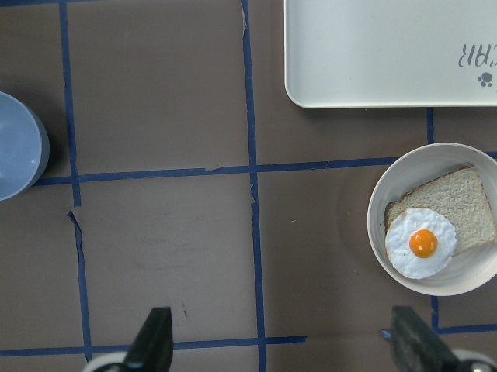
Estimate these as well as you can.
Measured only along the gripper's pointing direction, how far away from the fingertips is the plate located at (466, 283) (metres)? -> roughly 0.308m
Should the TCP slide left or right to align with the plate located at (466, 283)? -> right
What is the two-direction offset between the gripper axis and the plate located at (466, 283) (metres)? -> right: 0.271m and down: 0.105m
